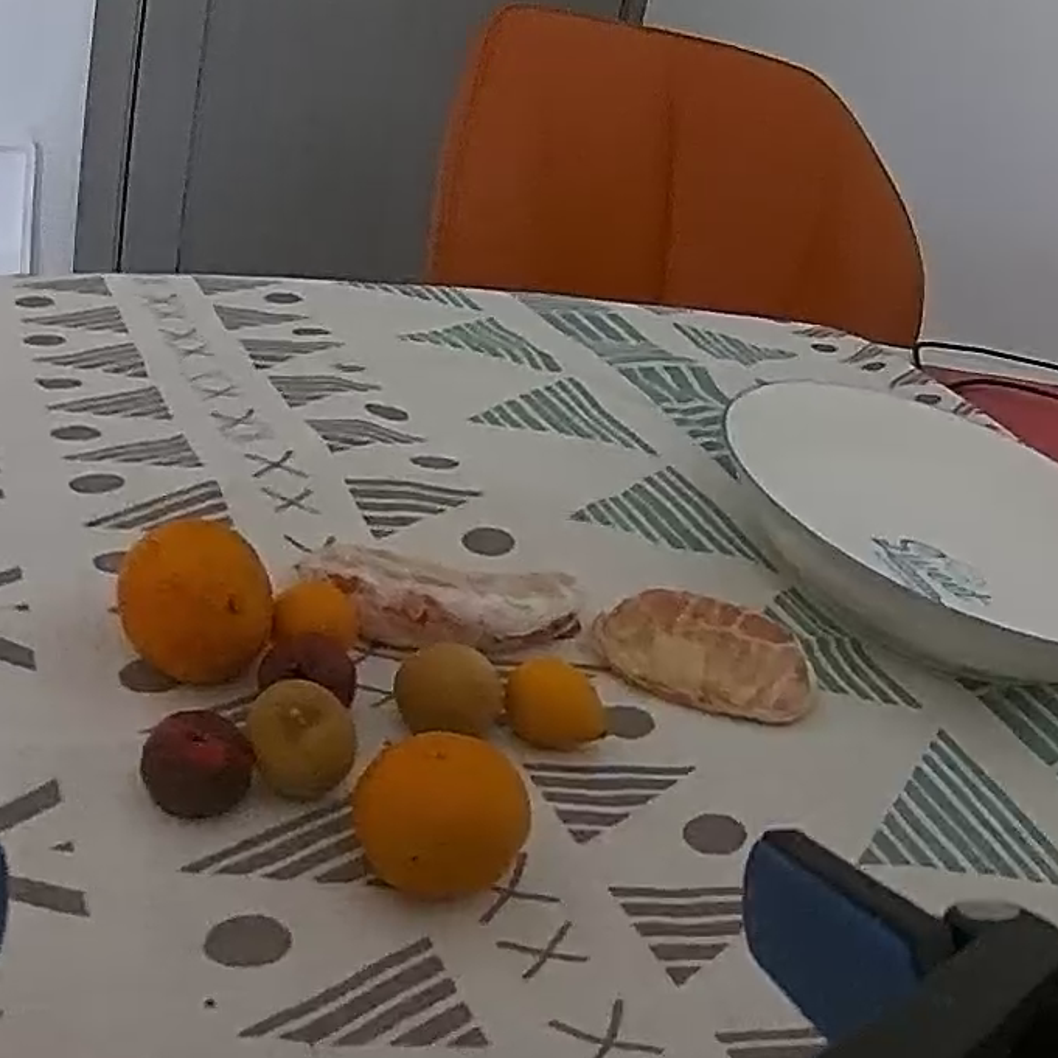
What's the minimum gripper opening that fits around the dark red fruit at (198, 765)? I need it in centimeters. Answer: 2.6 centimetres
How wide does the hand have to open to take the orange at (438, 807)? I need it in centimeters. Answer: 3.9 centimetres
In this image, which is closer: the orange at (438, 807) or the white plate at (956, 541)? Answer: the orange
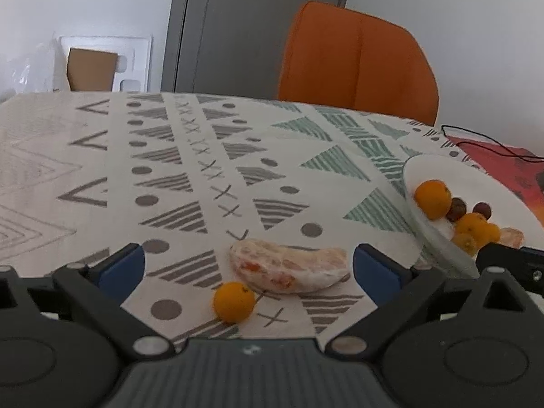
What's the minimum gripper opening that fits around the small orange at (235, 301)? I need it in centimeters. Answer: 2.4 centimetres
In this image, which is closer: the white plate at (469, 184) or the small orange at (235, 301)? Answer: the small orange
